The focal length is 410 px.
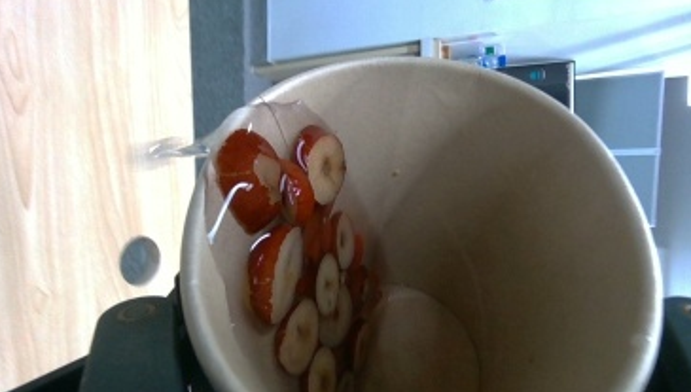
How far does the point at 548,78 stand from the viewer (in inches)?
63.01

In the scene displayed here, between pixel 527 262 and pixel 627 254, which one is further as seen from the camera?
pixel 527 262

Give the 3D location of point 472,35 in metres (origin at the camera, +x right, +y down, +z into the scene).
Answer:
(0.420, -0.532, 1.355)

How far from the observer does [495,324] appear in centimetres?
11.7

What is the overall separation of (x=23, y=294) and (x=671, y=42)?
192.1 cm

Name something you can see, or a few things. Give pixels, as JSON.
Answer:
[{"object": "cup", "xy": [449, 252]}]

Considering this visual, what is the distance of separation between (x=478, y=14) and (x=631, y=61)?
755 millimetres

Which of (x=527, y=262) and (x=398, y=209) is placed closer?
(x=527, y=262)

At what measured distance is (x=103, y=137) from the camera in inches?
15.11

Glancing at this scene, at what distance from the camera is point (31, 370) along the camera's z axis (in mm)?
325

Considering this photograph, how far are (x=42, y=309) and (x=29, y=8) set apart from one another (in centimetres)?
23.7

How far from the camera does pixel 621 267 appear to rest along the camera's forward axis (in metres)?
0.069

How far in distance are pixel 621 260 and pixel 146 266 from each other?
1.459 ft

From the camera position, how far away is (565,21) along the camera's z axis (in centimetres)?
128.7

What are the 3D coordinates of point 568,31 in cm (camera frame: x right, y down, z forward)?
(74.7, -55.1, 135.7)

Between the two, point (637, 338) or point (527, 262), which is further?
point (527, 262)

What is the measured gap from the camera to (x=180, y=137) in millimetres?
475

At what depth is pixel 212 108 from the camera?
4.687 feet
